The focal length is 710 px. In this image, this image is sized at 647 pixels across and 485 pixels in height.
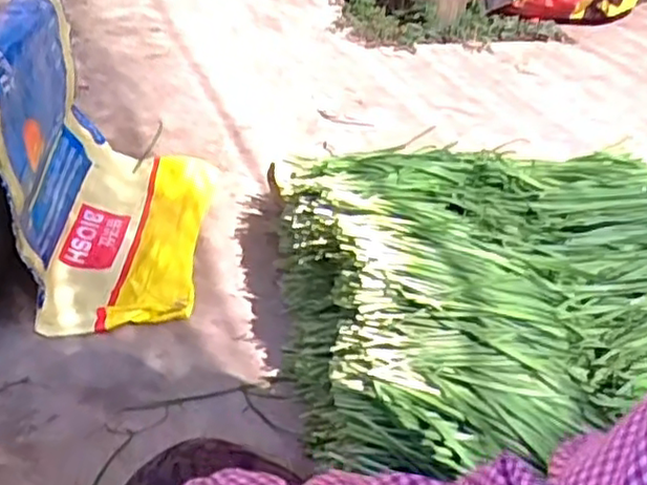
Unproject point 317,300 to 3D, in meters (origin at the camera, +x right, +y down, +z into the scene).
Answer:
(-0.009, 0.077, 0.941)

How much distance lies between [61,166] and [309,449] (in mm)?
663

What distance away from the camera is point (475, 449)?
0.754m

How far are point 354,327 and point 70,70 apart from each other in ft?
2.613

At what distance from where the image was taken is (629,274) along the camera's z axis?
90.1cm

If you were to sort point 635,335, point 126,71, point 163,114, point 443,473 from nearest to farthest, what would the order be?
point 443,473
point 635,335
point 163,114
point 126,71

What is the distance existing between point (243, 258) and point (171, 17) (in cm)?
112.2

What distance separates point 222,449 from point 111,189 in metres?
0.983

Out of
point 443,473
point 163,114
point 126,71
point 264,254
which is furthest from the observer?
point 126,71

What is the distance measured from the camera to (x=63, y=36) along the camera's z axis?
1.170 metres

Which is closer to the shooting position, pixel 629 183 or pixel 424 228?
pixel 424 228

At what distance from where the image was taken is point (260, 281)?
3.953 feet

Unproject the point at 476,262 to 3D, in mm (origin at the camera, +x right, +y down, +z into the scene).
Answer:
(180, 24, 849)

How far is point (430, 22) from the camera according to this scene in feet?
7.400

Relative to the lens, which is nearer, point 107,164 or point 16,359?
point 16,359

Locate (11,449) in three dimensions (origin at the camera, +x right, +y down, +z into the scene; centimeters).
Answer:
(-39.7, 26.4, 88.1)

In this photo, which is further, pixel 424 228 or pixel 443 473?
pixel 424 228

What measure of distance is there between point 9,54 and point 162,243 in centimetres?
37.5

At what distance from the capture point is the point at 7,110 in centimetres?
88.1

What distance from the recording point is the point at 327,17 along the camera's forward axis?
201.2cm

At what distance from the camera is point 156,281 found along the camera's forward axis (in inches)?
42.78

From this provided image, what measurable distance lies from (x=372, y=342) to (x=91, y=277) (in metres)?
0.563

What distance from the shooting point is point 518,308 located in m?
0.814
